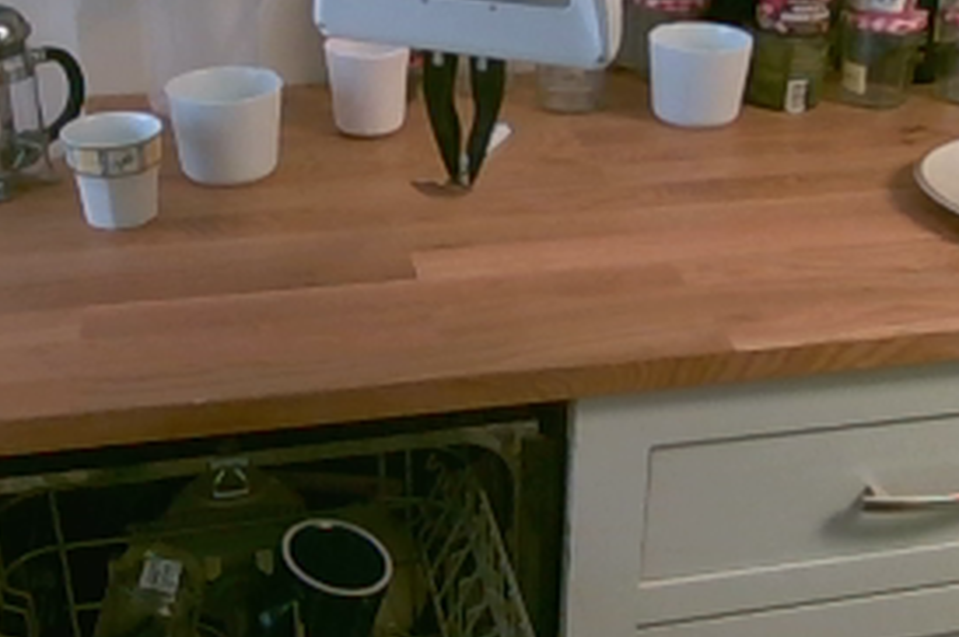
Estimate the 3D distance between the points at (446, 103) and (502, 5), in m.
0.087
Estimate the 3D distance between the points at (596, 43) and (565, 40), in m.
0.021
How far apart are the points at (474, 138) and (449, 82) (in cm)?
4.3
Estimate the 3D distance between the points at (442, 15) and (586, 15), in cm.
9.5
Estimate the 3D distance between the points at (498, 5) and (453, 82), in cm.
6.9
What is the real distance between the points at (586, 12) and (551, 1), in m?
0.024
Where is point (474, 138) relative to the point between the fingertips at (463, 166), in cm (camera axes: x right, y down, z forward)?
0.7, -1.8, -2.7
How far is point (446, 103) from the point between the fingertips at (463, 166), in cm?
5.5
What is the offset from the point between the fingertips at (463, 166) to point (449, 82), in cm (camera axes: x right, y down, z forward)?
-1.0, -5.4, -4.3
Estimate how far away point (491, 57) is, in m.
0.925
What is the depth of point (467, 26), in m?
0.911
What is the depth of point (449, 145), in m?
0.967
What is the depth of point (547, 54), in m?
0.904
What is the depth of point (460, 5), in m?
0.906
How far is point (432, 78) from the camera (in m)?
0.946
